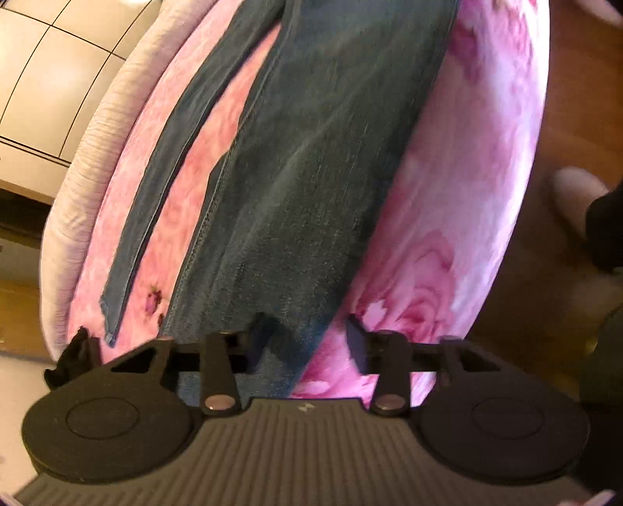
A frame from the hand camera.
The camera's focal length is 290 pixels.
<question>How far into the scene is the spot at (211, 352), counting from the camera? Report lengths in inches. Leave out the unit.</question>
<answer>3.3</answer>
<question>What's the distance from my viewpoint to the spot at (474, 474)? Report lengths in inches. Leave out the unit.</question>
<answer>1.4</answer>
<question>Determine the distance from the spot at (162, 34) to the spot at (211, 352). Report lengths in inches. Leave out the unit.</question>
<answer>37.1</answer>
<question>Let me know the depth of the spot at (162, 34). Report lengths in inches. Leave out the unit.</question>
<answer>23.9</answer>
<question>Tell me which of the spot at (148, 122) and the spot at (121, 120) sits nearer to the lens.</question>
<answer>spot at (148, 122)</answer>
